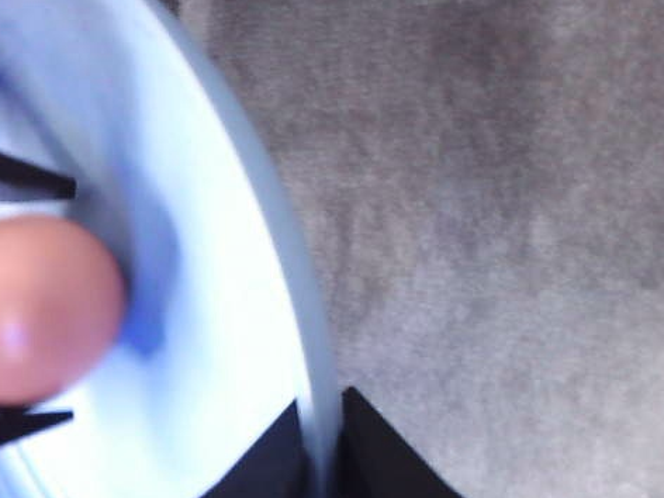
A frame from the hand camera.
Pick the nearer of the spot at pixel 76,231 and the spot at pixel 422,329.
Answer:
the spot at pixel 76,231
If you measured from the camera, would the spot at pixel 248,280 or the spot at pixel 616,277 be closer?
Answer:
the spot at pixel 248,280
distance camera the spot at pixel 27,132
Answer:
about 6.8 in
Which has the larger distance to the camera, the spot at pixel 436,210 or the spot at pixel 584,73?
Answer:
the spot at pixel 436,210
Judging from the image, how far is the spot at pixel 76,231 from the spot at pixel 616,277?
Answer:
about 5.4 in
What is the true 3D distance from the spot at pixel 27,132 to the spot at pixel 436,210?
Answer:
about 4.7 in
